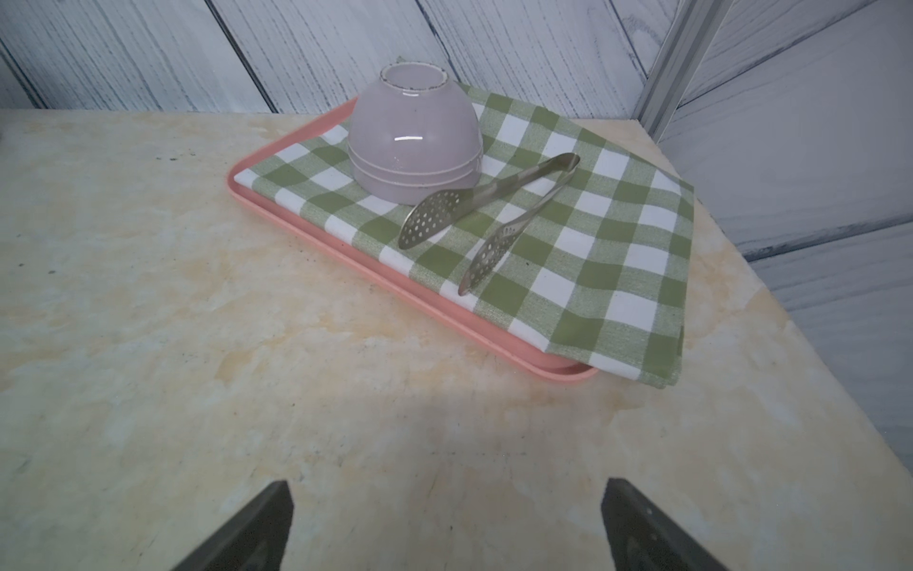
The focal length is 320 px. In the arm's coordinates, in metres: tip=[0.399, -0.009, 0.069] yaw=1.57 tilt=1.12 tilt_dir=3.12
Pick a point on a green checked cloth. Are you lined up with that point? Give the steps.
Green checked cloth: at (617, 236)
Going straight down, the gripper lands at: (447, 508)
Error right in the picture ~ 0.112 m
Error up in the picture ~ 0.145 m
Picture right, in the arm's axes = (cos(yaw), sin(yaw)) = (cos(1.57), sin(1.57)) = (0.001, 1.000)
Picture up, in the arm's axes = (-sin(yaw), cos(yaw)) = (-1.000, 0.001)
Move = error right * picture right + error up * picture up = 0.112 * (0.001, 1.000) + 0.145 * (-1.000, 0.001) = (-0.145, 0.112) m
Target = tip + move = (0.399, -0.009) + (-0.145, 0.112) = (0.254, 0.103) m
Distance to move = sqrt((-0.145)**2 + 0.112**2) = 0.183 m
Lined up (within 0.02 m)? 0.183 >= 0.02, so no
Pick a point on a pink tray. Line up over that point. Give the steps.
Pink tray: at (307, 236)
Going straight down, the gripper lands at: (447, 508)
Error right in the picture ~ -0.096 m
Error up in the picture ~ 0.141 m
Picture right, in the arm's axes = (cos(yaw), sin(yaw)) = (cos(1.57), sin(1.57)) = (0.001, 1.000)
Picture up, in the arm's axes = (-sin(yaw), cos(yaw)) = (-1.000, 0.001)
Move = error right * picture right + error up * picture up = -0.096 * (0.001, 1.000) + 0.141 * (-1.000, 0.001) = (-0.141, -0.096) m
Target = tip + move = (0.399, -0.009) + (-0.141, -0.096) = (0.258, -0.105) m
Distance to move = sqrt((-0.141)**2 + (-0.096)**2) = 0.171 m
Lined up to begin with (within 0.02 m)? 0.171 >= 0.02, so no
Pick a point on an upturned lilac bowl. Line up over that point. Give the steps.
Upturned lilac bowl: at (412, 143)
Going straight down, the gripper lands at: (447, 508)
Error right in the picture ~ -0.027 m
Error up in the picture ~ 0.183 m
Picture right, in the arm's axes = (cos(yaw), sin(yaw)) = (cos(1.57), sin(1.57)) = (0.001, 1.000)
Picture up, in the arm's axes = (-sin(yaw), cos(yaw)) = (-1.000, 0.001)
Move = error right * picture right + error up * picture up = -0.027 * (0.001, 1.000) + 0.183 * (-1.000, 0.001) = (-0.183, -0.027) m
Target = tip + move = (0.399, -0.009) + (-0.183, -0.027) = (0.216, -0.036) m
Distance to move = sqrt((-0.183)**2 + (-0.027)**2) = 0.185 m
Lined up to begin with (within 0.02 m)? 0.185 >= 0.02, so no
